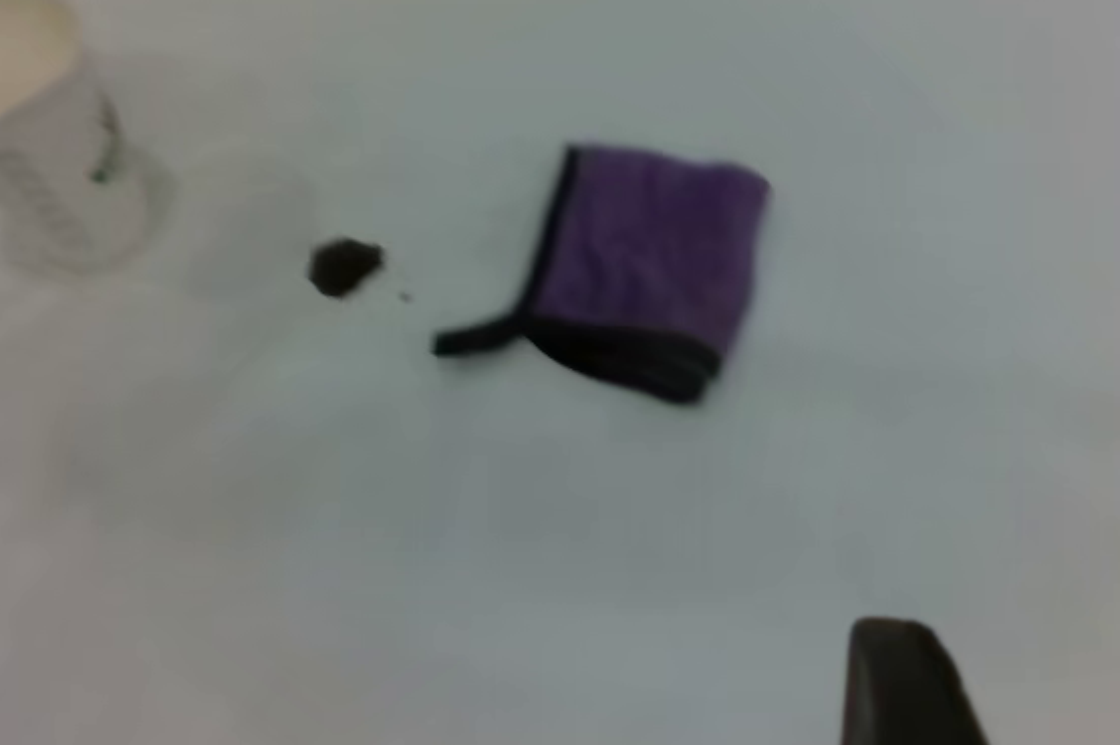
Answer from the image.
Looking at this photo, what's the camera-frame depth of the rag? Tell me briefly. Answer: 58.6 cm, roughly.
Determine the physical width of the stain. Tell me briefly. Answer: Best guess: 3.6 cm.
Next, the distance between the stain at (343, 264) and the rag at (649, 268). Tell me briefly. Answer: Around 15.8 cm.
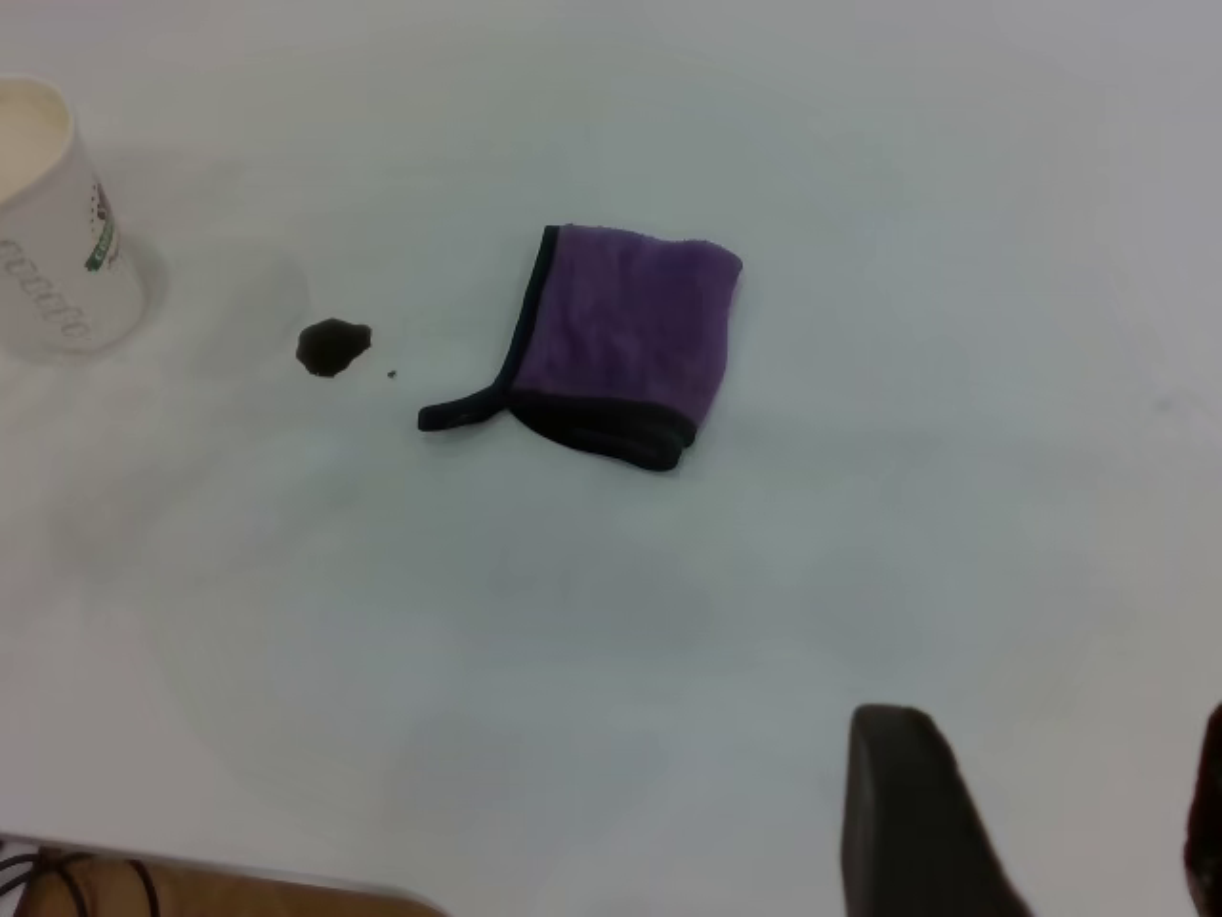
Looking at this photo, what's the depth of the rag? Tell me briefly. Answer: 57.9 cm, roughly.
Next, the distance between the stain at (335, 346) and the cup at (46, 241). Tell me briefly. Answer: Around 14.2 cm.
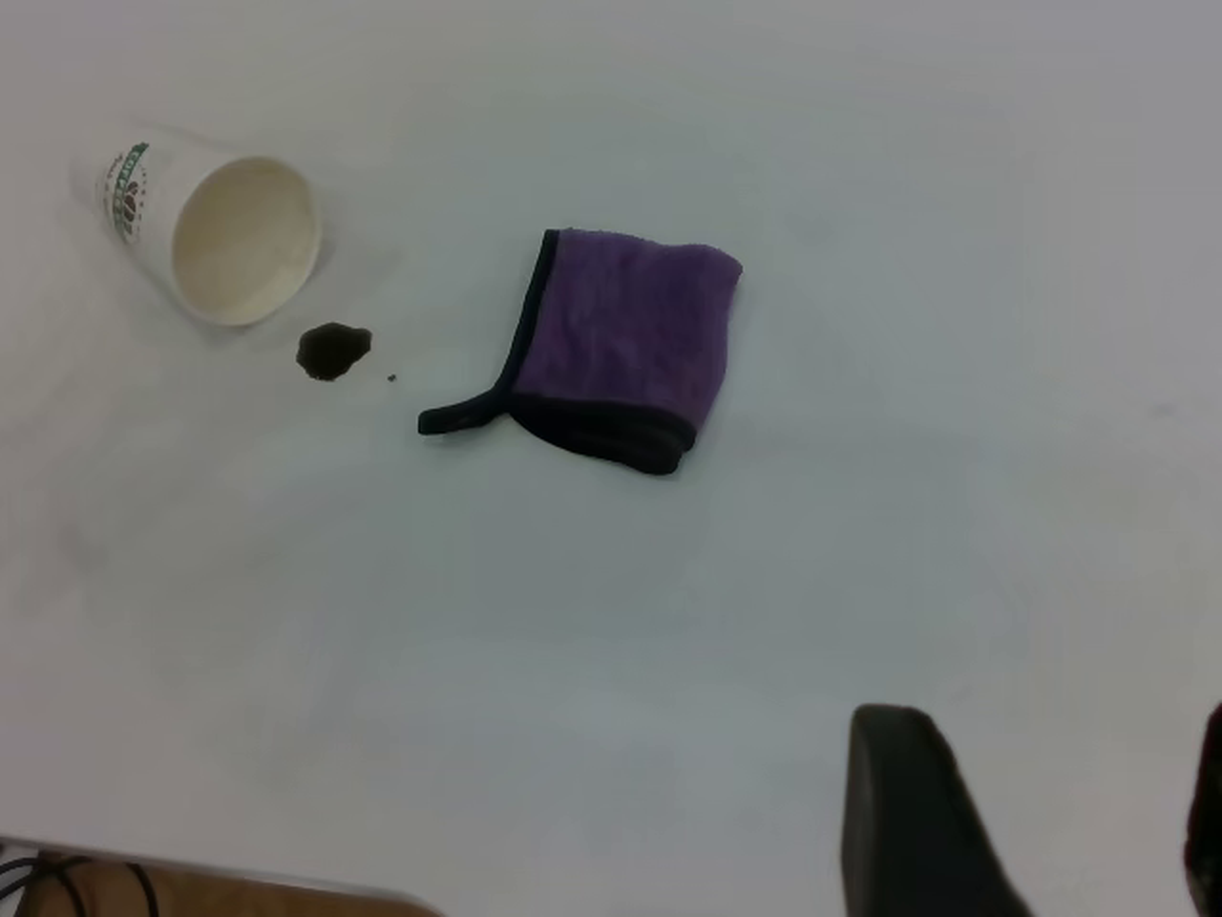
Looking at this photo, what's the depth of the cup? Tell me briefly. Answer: 60.2 cm, roughly.
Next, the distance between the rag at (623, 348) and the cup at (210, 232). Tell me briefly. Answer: Around 22.2 cm.
